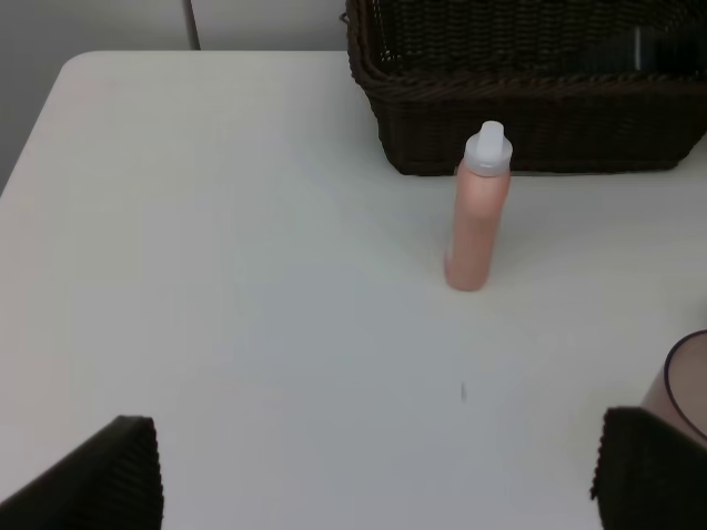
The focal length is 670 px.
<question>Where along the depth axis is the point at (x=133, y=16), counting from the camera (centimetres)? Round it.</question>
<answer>~67 centimetres.</answer>
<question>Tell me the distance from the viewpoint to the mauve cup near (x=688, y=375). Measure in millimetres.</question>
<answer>~323 millimetres.</answer>
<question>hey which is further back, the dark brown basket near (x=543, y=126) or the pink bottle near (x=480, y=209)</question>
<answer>The dark brown basket.</answer>
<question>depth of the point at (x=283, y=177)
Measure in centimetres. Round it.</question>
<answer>~54 centimetres.</answer>
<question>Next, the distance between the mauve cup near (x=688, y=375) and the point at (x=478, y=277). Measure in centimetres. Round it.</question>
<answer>~16 centimetres.</answer>
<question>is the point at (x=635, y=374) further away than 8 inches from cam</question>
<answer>Yes.</answer>
